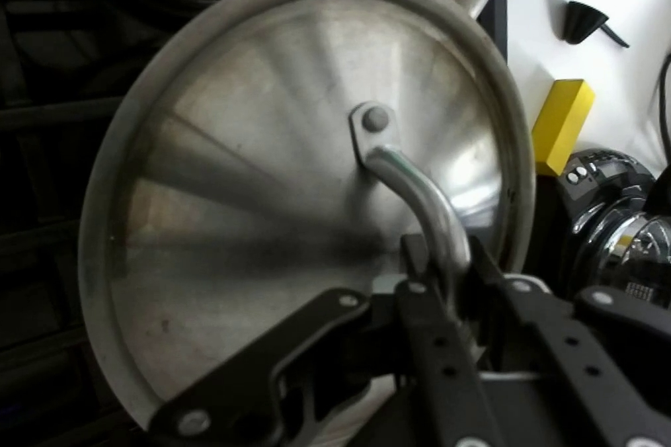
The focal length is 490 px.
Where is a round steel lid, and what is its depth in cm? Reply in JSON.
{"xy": [239, 215], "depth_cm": 16.0}
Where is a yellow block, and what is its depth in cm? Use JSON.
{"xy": [565, 110], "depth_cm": 41.5}
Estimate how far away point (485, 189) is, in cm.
21.3
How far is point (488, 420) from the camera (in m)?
0.07
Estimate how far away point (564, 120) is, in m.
0.41
